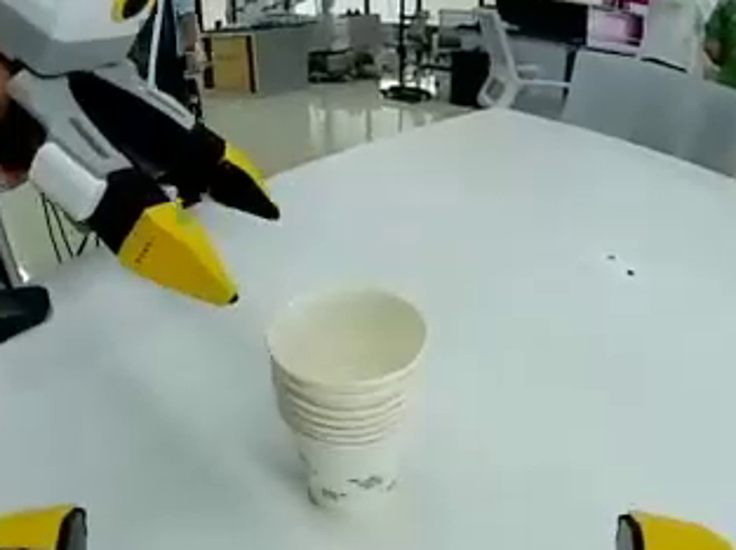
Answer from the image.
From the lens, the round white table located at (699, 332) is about 40.5 cm away.
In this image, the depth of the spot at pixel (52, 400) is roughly 32.7 cm.
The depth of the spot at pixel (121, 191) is 17.5 cm.
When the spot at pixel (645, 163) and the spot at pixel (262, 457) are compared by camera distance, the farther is the spot at pixel (645, 163).
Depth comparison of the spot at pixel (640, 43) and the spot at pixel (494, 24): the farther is the spot at pixel (640, 43).
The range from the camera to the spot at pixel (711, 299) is 45.3 cm.
